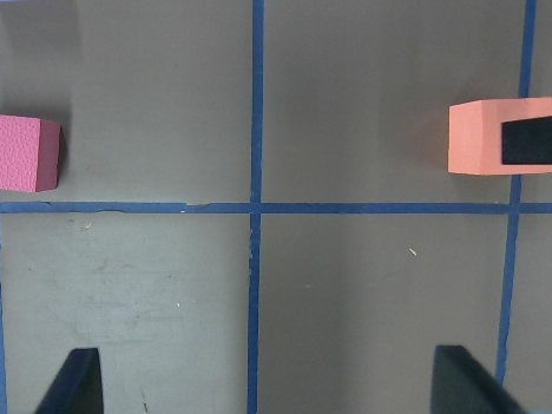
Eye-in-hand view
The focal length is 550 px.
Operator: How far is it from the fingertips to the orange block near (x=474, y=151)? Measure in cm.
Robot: From the fingertips, the distance to the orange block near (x=474, y=151) comes to 36.8 centimetres.
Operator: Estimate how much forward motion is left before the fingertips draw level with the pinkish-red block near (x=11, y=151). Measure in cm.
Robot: The along-axis distance from the fingertips to the pinkish-red block near (x=11, y=151) works out to 28.9 centimetres.
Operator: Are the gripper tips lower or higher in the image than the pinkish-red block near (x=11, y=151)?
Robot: The gripper tips are lower in the image.
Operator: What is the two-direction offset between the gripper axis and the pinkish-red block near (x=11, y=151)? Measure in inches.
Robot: The alignment correction needed for the pinkish-red block near (x=11, y=151) in gripper coordinates is 7.5 inches left and 1.4 inches up.
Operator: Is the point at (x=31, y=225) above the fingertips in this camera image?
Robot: Yes.
